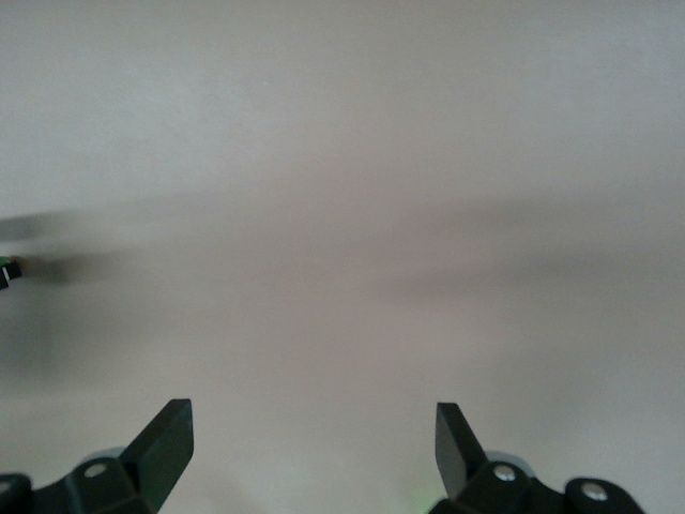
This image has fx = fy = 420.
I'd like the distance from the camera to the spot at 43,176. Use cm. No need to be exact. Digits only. 54
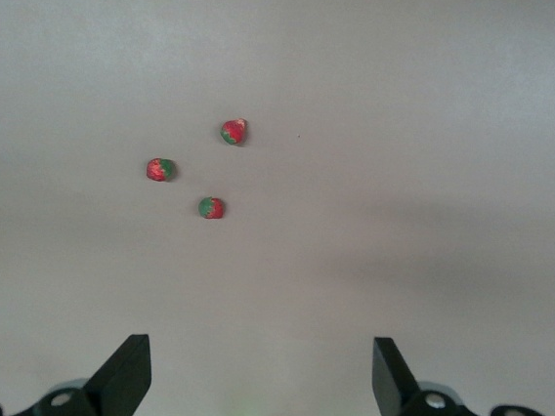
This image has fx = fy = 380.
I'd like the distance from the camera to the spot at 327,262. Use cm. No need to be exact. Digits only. 58
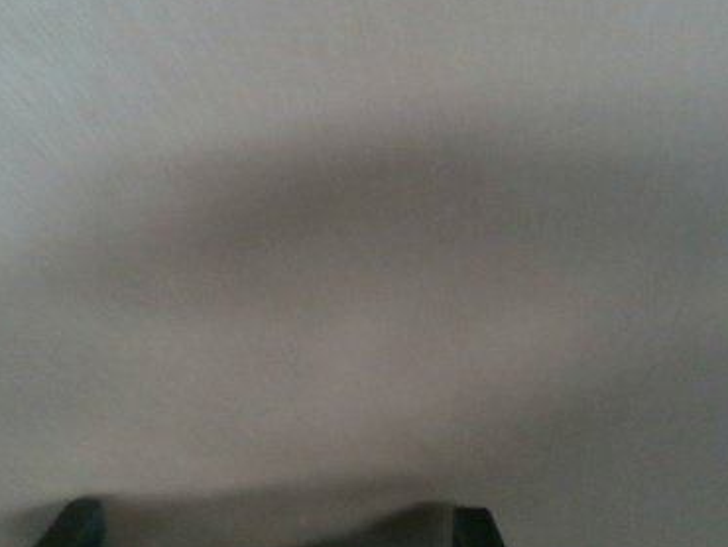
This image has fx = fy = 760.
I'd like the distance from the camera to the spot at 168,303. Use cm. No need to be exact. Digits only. 14
